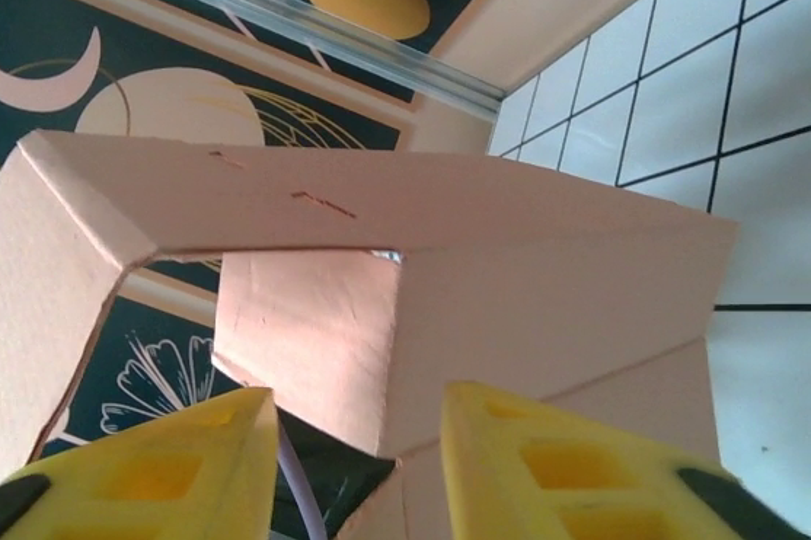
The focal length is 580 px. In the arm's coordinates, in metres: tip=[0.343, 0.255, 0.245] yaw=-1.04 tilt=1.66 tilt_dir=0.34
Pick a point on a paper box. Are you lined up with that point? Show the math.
Paper box: pixel (537, 283)
Where the gripper would land if it went straight down: (357, 414)
Error right in the picture ≈ 0.023 m
Error up in the picture ≈ 0.036 m
Picture right, in the arm's axes = (cos(yaw), sin(yaw)) = (cos(-1.04), sin(-1.04)) = (0.506, -0.862)
Picture up, in the arm's axes = (-sin(yaw), cos(yaw)) = (0.862, 0.506)
Move = error right * picture right + error up * picture up = 0.023 * (0.506, -0.862) + 0.036 * (0.862, 0.506) = (0.043, -0.002) m
Target = tip + move = (0.343, 0.255) + (0.043, -0.002) = (0.386, 0.253) m
Length of the move = sqrt(0.043^2 + (-0.002)^2) = 0.043 m
Lined up (within 0.02 m)? 0.043 >= 0.02, so no
